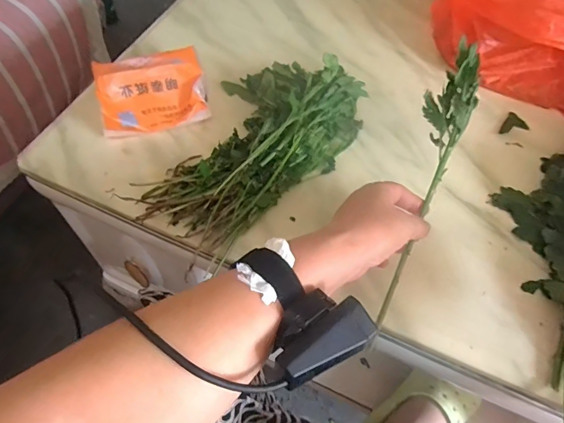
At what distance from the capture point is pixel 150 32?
24.74 inches

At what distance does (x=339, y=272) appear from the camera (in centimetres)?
30.2

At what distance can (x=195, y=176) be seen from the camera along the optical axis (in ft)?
1.486

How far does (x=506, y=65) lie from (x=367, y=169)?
25.6 cm

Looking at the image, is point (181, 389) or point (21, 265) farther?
point (21, 265)

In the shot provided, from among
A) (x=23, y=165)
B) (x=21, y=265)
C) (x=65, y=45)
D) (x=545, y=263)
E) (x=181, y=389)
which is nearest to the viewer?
(x=181, y=389)

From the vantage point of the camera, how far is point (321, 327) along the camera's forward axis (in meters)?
0.258

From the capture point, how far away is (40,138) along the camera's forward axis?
0.500 metres

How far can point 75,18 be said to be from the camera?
956 mm

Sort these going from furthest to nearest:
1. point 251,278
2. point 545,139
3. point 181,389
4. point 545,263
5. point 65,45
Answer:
point 65,45 > point 545,139 > point 545,263 > point 251,278 > point 181,389

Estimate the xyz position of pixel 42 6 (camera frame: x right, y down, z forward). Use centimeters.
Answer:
(-51.8, -44.3, 89.2)

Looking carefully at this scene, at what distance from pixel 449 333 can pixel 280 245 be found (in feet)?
0.737

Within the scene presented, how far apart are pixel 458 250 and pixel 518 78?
0.283m

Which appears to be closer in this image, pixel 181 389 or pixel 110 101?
pixel 181 389

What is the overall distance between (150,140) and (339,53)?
0.303 meters

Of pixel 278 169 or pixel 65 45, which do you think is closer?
pixel 278 169

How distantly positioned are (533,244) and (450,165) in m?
0.126

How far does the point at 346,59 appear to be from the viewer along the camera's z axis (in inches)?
23.49

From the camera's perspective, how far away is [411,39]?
0.641 m

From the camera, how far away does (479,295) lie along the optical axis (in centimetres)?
42.4

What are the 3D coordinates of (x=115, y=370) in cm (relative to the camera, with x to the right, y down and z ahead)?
(-9.1, 8.7, 21.6)

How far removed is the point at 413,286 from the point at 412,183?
134 millimetres

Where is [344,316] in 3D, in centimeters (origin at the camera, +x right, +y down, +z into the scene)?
(4.1, 6.9, 26.4)
